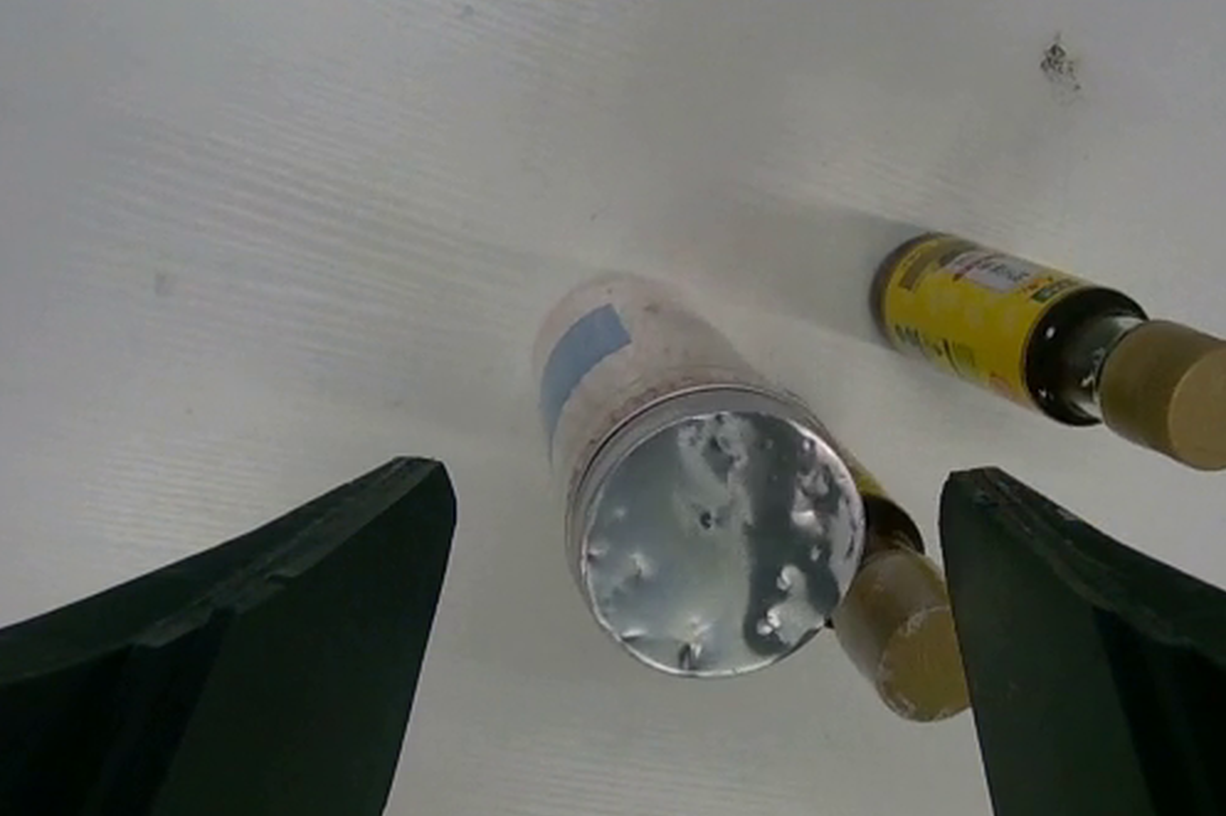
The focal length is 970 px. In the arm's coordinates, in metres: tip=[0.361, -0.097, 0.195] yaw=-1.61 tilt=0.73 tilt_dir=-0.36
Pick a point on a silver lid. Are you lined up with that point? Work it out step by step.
Silver lid: pixel (714, 543)
Spot straight below the gripper: (654, 435)
Gap right in the picture: about 0.011 m
Gap up in the picture: about -0.022 m
Picture right, in the arm's axes = (cos(yaw), sin(yaw)) = (cos(-1.61), sin(-1.61)) = (-0.039, -0.999)
Picture up, in the arm's axes = (-sin(yaw), cos(yaw)) = (0.999, -0.039)
Move = gap right * picture right + gap up * picture up = 0.011 * (-0.039, -0.999) + (-0.022) * (0.999, -0.039) = (-0.022, -0.010) m
Target = tip + move = (0.361, -0.097) + (-0.022, -0.010) = (0.339, -0.107) m
Distance to move = sqrt((-0.022)^2 + (-0.010)^2) = 0.024 m
Lined up (within 0.02 m)? 0.024 >= 0.02, so no
